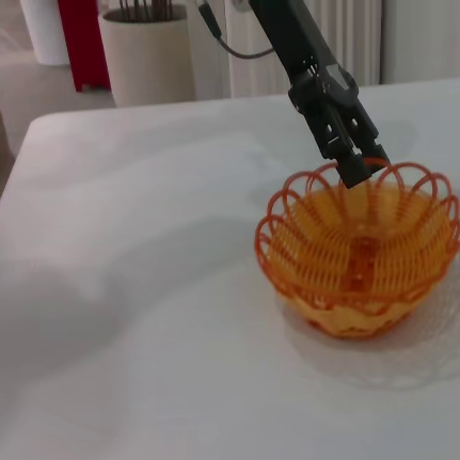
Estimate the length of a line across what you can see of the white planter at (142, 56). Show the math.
Real size ≈ 24.4 cm
Endpoints: (106, 60), (189, 51)
Size in pixels = √((189 − 106)² + (60 − 51)²) = 83 px
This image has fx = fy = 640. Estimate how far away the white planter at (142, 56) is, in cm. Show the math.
Distance = focal length × real size / size in pixels = 640 × 24.4 / 83 = 188.1 cm
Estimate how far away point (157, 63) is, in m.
1.920
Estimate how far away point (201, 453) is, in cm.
29.7
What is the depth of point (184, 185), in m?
0.544
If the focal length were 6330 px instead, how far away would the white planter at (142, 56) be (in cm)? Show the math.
Distance = focal length × real size / size in pixels = 6330 × 24.4 / 83 = 1860.9 cm
